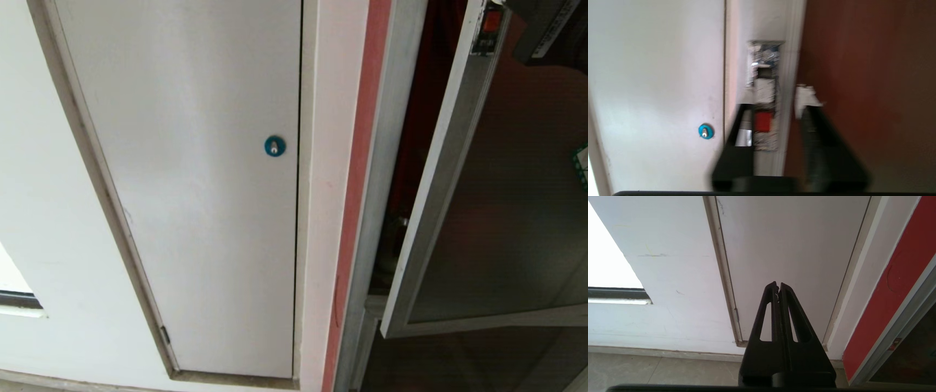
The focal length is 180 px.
What's the depth to the point at x=696, y=78, in cm?
47.2 cm
Let me check the distance from the point at x=696, y=78 to the point at x=704, y=157. Use cm.
24.5 cm
Could you estimate how far the point at x=604, y=29 is from the camera, in cm?
47.5 cm
Range to the point at x=675, y=147, in cm?
54.7 cm
For this image, is the point at x=598, y=150 less than 40 cm away from the camera? (yes/no)
no
What is the depth value of the point at x=707, y=111, in cm?
49.7 cm
What is the distance between the camera and the point at x=689, y=68, in cm?
46.7 cm
In this picture, how far from the camera is the point at x=704, y=157, in cm?
54.0 cm
